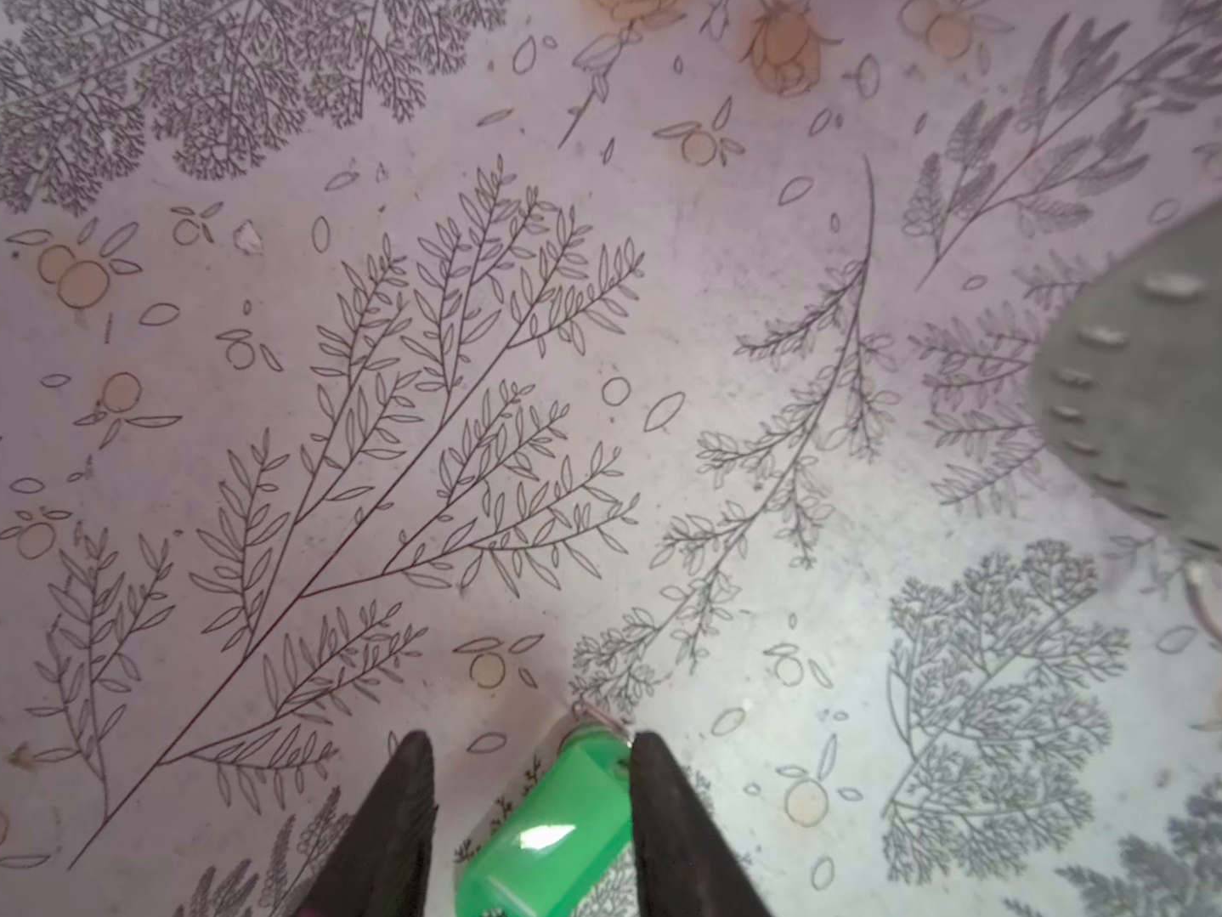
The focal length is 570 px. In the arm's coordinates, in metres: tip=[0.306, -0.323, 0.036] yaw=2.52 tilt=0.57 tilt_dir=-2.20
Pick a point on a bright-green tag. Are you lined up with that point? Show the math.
Bright-green tag: pixel (552, 830)
Spot straight below the gripper: (529, 710)
Gap right in the image: about 0.005 m
Gap up in the image: about -0.019 m
Image right, in the arm's axes = (cos(yaw), sin(yaw)) = (cos(2.52), sin(2.52)) = (-0.813, 0.582)
Image up, in the arm's axes = (-sin(yaw), cos(yaw)) = (-0.582, -0.813)
Move = gap right * image right + gap up * image up = 0.005 * (-0.813, 0.582) + (-0.019) * (-0.582, -0.813) = (0.007, 0.018) m
Target = tip + move = (0.306, -0.323) + (0.007, 0.018) = (0.313, -0.305) m
Distance to move = sqrt(0.007^2 + 0.018^2) = 0.019 m
Lined up (within 0.02 m)? 0.019 < 0.02, so yes
